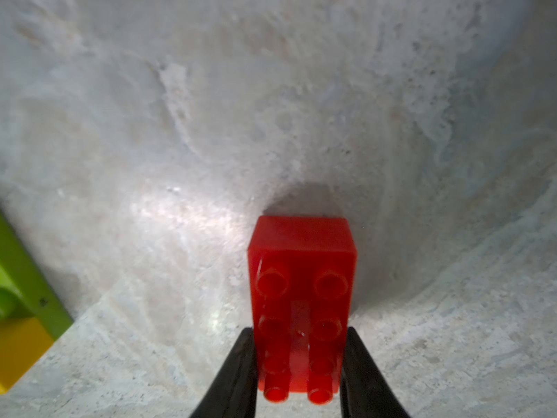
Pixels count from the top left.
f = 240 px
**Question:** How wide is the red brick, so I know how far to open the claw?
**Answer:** 3.1 cm

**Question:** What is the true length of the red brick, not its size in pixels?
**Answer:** 6.4 cm

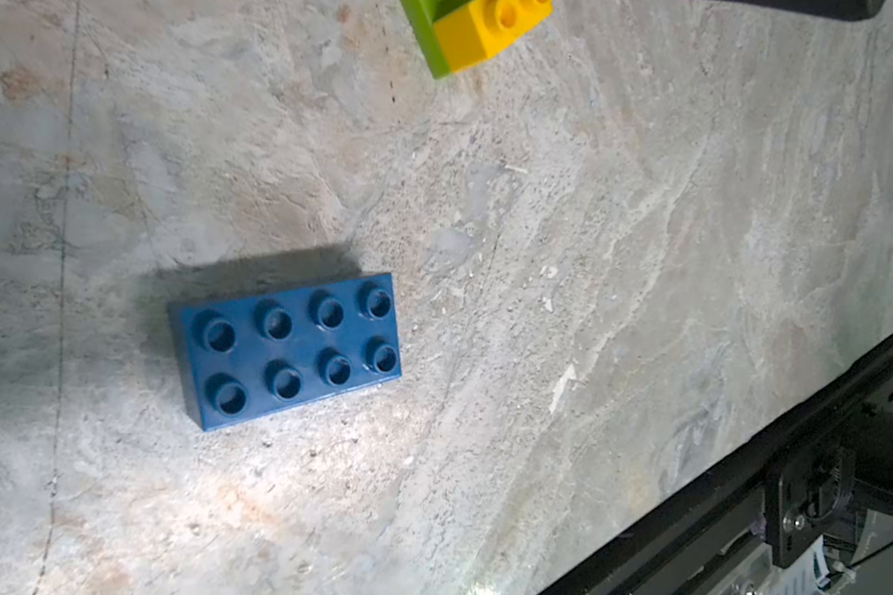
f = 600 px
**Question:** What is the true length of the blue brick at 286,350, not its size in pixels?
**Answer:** 6.3 cm

